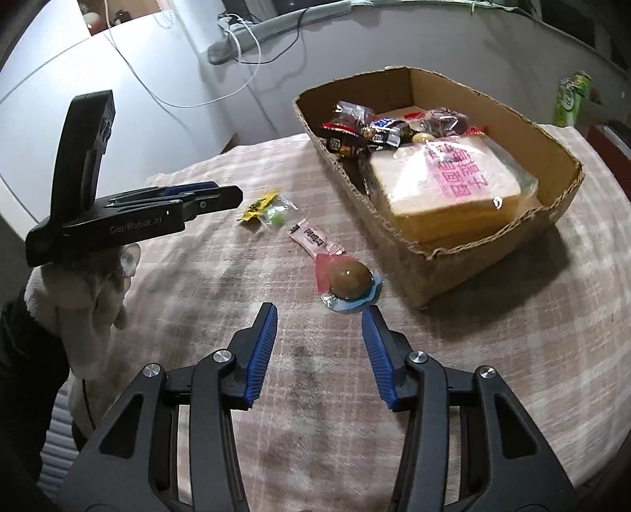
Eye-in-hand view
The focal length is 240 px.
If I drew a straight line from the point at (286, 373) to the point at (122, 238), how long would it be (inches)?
Roughly 5.0 in in a straight line.
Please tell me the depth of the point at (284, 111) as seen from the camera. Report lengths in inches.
About 25.6 in.
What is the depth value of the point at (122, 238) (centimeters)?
Roughly 10.4 cm from the viewpoint.
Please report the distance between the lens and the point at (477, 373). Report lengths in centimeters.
Maybe 6.2 cm.
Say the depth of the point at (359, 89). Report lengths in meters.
The point at (359, 89) sits about 0.254 m away.
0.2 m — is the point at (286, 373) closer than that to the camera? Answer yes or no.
Yes
